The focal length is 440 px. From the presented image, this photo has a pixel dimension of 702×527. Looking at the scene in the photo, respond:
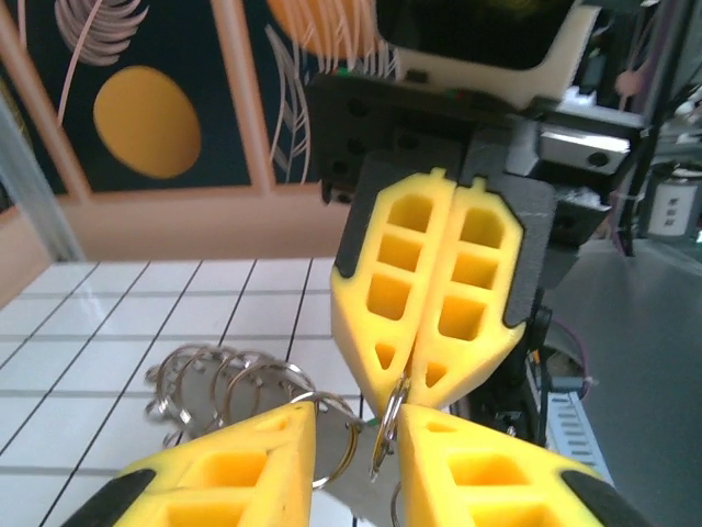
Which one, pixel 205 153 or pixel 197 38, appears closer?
pixel 197 38

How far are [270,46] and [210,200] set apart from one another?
0.940 feet

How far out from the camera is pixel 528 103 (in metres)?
0.14

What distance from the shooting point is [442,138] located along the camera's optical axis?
0.13 meters

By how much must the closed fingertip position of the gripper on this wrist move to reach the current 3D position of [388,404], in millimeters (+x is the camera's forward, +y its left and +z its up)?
(8, -8, 2)

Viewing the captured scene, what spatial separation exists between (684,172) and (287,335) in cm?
65.1

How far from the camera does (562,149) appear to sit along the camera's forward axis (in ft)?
0.43

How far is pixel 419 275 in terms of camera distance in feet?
0.36

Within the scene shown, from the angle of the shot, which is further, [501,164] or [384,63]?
[384,63]

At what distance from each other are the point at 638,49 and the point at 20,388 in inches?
37.14

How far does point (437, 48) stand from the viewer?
0.11 meters

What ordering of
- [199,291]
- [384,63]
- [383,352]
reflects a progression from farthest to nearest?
[199,291] → [384,63] → [383,352]

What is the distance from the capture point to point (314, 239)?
801 mm

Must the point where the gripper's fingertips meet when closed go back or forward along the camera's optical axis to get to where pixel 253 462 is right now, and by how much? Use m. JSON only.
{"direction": "back", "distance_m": 0.022}

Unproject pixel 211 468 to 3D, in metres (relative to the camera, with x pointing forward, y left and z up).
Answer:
(0.070, 0.023, -0.033)

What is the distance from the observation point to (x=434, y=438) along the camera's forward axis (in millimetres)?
73

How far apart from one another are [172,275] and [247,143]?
25.8 cm

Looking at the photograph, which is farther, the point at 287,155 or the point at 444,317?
the point at 287,155

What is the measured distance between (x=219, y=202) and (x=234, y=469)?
0.76 metres

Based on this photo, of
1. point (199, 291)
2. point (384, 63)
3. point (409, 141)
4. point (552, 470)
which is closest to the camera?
point (552, 470)

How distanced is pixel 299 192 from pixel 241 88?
0.623 feet

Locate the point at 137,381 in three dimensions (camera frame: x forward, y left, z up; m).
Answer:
(0.550, 0.270, -0.147)

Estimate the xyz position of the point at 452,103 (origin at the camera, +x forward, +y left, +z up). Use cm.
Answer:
(12.9, -3.1, 4.8)

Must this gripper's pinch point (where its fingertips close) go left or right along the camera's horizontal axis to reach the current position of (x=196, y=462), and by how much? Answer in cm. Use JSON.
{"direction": "left", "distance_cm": 2.5}

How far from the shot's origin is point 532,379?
1.651 feet

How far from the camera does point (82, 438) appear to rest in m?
0.48

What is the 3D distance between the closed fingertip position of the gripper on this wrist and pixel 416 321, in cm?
2.9
